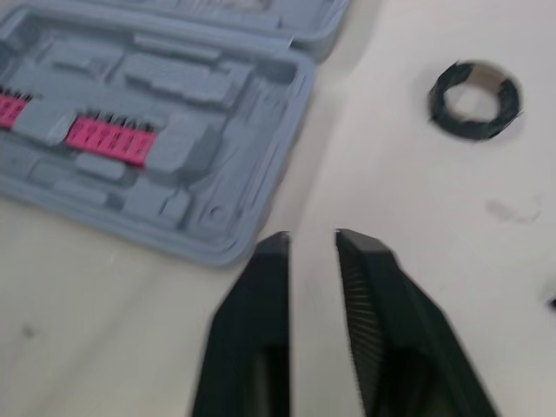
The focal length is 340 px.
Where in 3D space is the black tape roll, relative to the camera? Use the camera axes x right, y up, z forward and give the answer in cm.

11.3, 7.5, 18.9

